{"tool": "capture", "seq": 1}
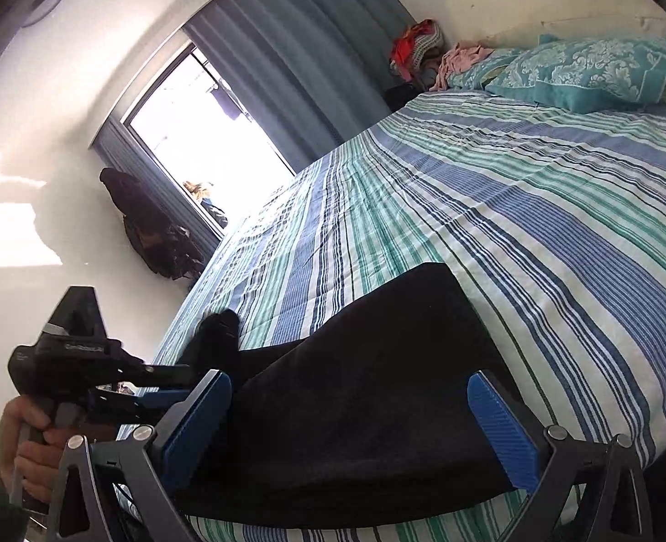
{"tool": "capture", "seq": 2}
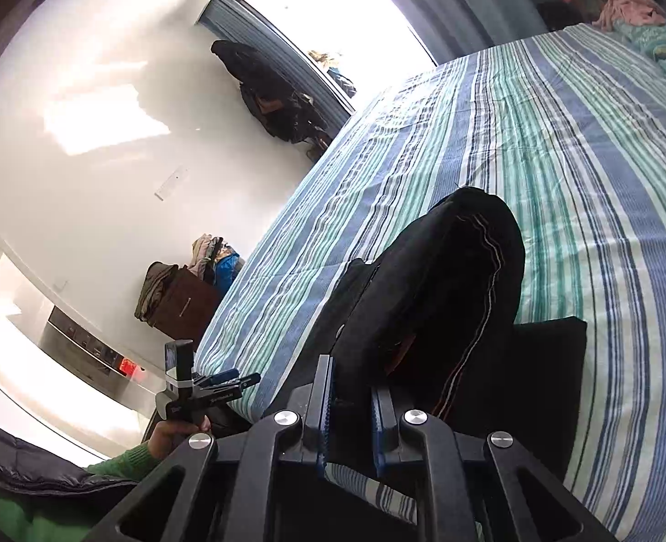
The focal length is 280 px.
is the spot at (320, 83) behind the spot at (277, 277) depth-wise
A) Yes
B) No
A)
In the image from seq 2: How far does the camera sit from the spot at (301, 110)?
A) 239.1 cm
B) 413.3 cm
A)
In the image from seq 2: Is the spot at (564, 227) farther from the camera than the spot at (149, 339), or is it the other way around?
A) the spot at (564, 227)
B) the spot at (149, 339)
B)
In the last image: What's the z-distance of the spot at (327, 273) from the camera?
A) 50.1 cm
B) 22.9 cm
A)
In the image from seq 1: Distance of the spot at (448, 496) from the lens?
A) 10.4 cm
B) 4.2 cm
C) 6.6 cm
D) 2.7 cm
A)
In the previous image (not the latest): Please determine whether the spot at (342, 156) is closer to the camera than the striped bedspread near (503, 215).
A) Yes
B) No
B)
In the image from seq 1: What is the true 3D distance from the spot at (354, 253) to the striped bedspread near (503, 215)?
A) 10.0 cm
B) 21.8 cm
B)
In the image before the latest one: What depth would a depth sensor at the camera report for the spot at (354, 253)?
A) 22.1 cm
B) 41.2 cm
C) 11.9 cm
B)
